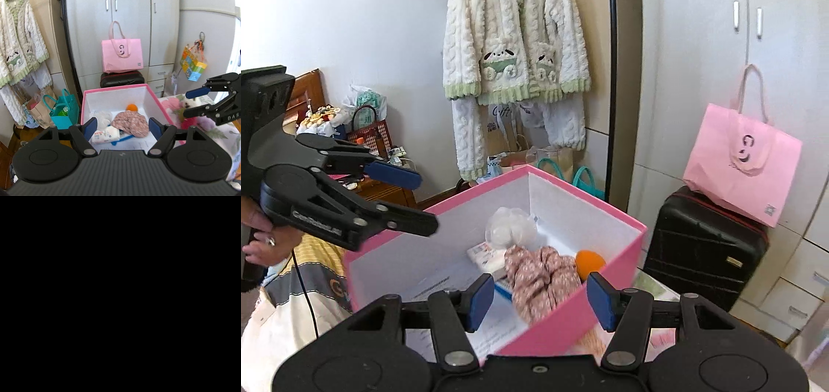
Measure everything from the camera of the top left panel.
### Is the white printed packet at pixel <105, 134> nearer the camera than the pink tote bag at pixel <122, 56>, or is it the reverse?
The white printed packet

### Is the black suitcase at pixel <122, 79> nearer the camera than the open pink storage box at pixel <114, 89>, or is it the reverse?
The open pink storage box

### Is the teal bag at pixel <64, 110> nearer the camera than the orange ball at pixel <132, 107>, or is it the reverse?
The orange ball

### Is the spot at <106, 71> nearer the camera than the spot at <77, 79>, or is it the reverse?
The spot at <106, 71>

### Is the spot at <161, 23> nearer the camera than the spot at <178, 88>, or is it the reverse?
The spot at <161, 23>

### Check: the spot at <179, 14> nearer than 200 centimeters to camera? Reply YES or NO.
YES

